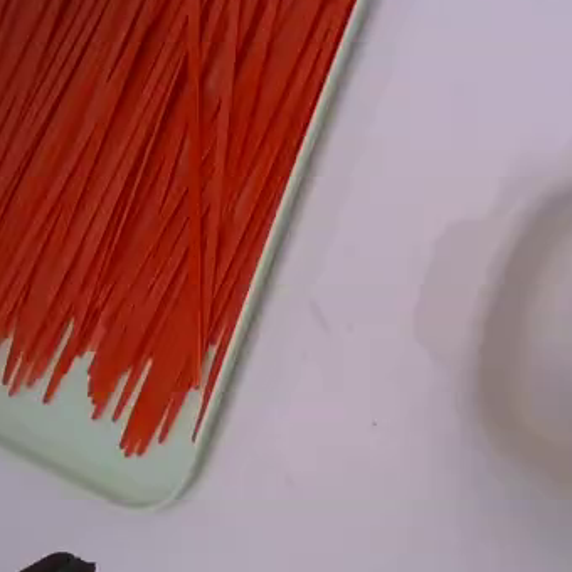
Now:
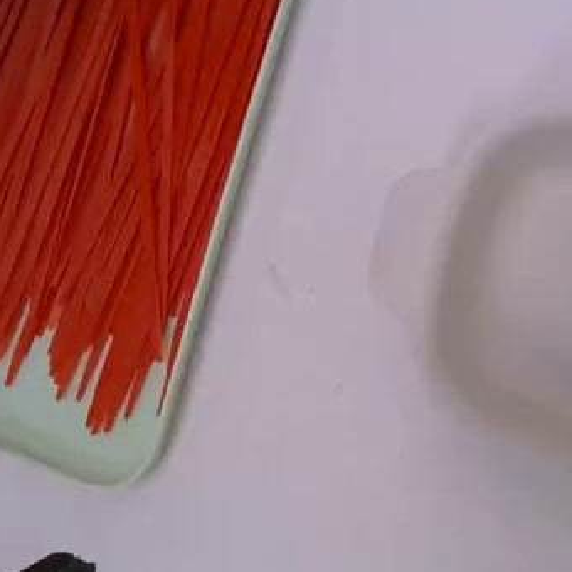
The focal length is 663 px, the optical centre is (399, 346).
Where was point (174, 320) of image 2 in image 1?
[214, 348]
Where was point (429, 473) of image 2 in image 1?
[459, 516]
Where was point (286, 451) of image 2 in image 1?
[317, 485]
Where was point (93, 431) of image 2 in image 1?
[126, 453]
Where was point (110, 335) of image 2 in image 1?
[149, 360]
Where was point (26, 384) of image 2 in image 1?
[63, 402]
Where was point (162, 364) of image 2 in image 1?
[199, 391]
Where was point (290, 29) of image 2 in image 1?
[345, 74]
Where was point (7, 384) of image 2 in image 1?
[45, 401]
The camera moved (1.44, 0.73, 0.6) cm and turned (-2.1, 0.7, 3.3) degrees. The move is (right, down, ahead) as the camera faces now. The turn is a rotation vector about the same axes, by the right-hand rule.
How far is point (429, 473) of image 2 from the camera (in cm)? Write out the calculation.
Match in image 1: (459, 516)
Lens distortion: small
Without the rotation = (459, 516) rotated by (2.1, -0.7, -3.3) degrees = (459, 487)
Parallax in x = 459 - 429 = 30 px
Pixels from centre = 459 - 399 = 60 px
Depth = (focal length × move right - pixels from centre × move ahead) / parallax = (663 × 1.44 - 60 × 0.6) / 30 = (954.72 - 36) / 30 = 918.72 / 30 = 30.6 cm
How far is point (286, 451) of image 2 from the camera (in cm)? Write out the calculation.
Match in image 1: (317, 485)
Lens distortion: small
Without the rotation = (317, 485) rotated by (2.1, -0.7, -3.3) degrees = (317, 465)
Parallax in x = 317 - 286 = 31 px
Pixels from centre = 317 - 399 = -82 px
Depth = (focal length × move right - pixels from centre × move ahead) / parallax = (663 × 1.44 - (-82) × 0.6) / 31 = (954.72 - (-49.2)) / 31 = 1003.92 / 31 = 32.4 cm
